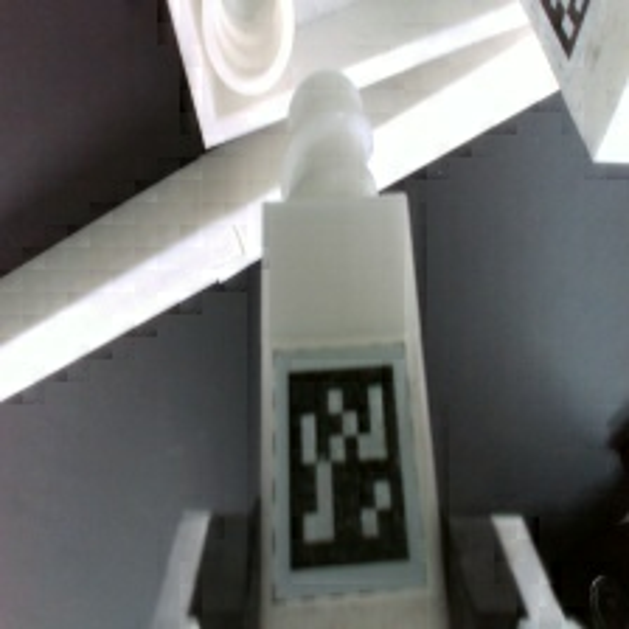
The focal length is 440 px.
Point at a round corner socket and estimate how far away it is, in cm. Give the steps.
Position in the image: (248, 51)
Endpoints: (206, 49), (290, 49)
Apparent span = 290 - 206 = 84 px
True span ≈ 3.1 cm
Depth = focal length × true span / apparent span = 440 × 3.1 / 84 = 16.2 cm
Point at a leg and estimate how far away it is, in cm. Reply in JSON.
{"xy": [338, 366], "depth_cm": 8.6}
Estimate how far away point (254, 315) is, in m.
0.276
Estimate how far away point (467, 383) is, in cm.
33.9
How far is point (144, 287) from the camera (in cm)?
20.9
